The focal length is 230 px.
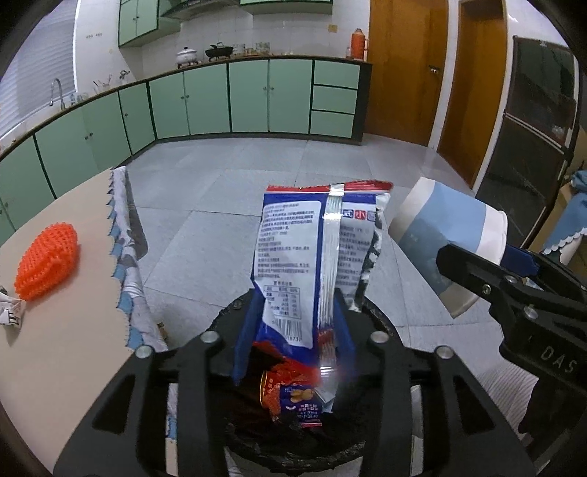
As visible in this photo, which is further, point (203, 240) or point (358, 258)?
point (203, 240)

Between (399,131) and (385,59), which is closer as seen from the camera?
(385,59)

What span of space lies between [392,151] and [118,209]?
2.106 meters

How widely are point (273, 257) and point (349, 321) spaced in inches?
2.04

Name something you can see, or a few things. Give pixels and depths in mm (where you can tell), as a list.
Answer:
- table (73,330)
- snack bag (294,264): 111 mm

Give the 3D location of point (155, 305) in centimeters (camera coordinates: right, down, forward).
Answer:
(-49.3, 22.7, 66.3)

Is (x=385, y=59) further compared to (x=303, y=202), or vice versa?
(x=385, y=59)

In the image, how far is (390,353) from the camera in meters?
0.063

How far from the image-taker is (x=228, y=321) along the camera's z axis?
3.28 inches

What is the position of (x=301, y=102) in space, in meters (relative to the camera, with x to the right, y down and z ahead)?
(0.046, -1.152, 1.637)

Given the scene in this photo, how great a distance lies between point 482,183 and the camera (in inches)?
36.38

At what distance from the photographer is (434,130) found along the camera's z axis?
6.761 ft

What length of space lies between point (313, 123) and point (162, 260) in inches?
62.88

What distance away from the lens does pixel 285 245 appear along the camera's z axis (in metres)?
0.116

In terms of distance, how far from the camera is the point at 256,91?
1.592 meters

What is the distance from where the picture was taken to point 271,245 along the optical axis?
11.9 cm

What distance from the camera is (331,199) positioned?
0.117 metres

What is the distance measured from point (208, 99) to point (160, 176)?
896 millimetres
